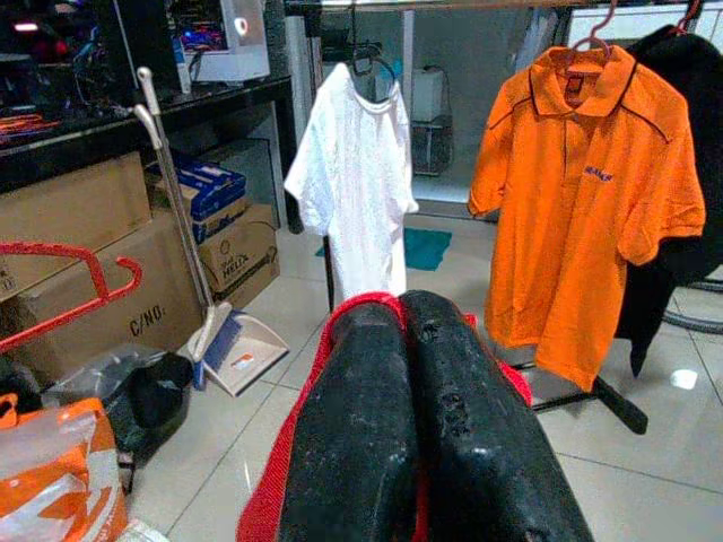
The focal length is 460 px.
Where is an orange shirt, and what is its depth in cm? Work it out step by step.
Position in the image: (585, 164)
Edge pixels: (486, 322), (659, 78)
Apparent size = √((659 − 486)² + (322 − 78)²) = 299 px
True size ≈ 59.5 cm
Depth = focal length × true size / apparent size = 460 × 59.5 / 299 = 91.5 cm
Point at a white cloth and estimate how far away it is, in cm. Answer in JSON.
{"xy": [350, 175], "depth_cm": 76.0}
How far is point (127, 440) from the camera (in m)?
0.971
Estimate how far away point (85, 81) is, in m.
1.116
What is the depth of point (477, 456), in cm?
5.7
